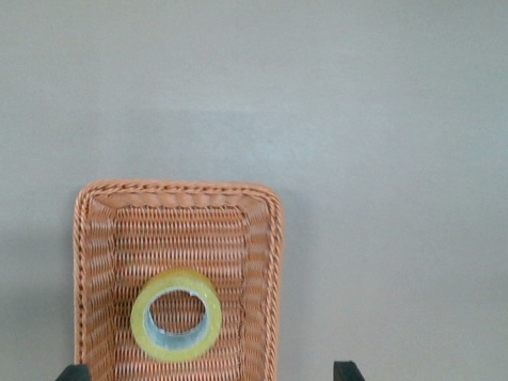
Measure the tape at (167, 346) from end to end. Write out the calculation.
True size ≈ 11.5 cm
Opposite edges: (176, 269), (176, 361)
Size in the image = 361 - 269 = 92 px
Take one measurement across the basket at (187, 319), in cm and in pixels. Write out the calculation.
True size ≈ 24.3 cm
Opposite edges: (75, 319), (278, 319)
Size in the image = 278 - 75 = 203 px
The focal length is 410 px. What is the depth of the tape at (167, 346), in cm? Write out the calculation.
Distance from the camera = focal length × true size / size in the image = 410 × 11.5 / 92 = 51.2 cm
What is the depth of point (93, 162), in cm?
51.5
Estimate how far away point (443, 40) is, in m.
0.55
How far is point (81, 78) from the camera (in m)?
0.50
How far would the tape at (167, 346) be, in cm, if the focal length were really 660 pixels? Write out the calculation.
Distance from the camera = focal length × true size / size in the image = 660 × 11.5 / 92 = 82.5 cm
